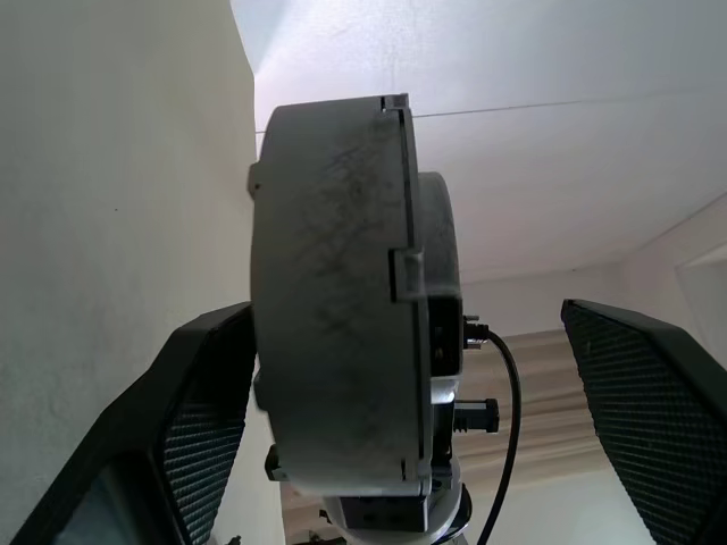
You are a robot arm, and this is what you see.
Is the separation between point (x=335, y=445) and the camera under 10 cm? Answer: Yes
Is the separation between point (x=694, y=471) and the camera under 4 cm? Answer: No
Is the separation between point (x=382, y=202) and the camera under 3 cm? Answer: No
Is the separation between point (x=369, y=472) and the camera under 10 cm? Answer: Yes
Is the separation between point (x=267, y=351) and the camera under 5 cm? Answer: No
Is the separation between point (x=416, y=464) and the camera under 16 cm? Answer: Yes
